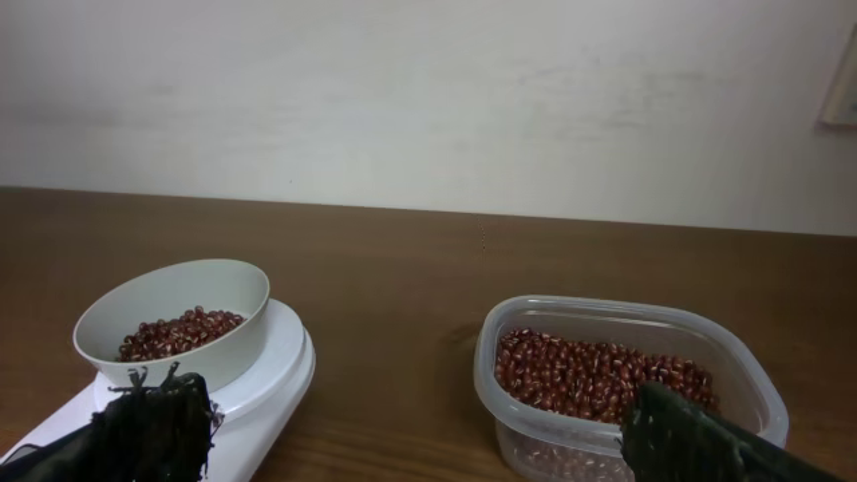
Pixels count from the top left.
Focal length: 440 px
Q: Looking down the gripper's axis, how far ahead of the tips is the bowl located at (x=224, y=285) in cm? Format: JSON
A: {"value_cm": 23.2}
Q: Need to know: does aligning with the scale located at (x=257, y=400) require a leftward move of the jaws? Format: JSON
A: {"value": true}
Q: How far ahead of the fingertips is the scale, measured along the gripper's pointing direction in cm? Format: JSON
A: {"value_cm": 14.4}
Q: which way to nudge the arm for the bowl located at (x=224, y=285), left or right
Format: JSON
A: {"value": "left"}
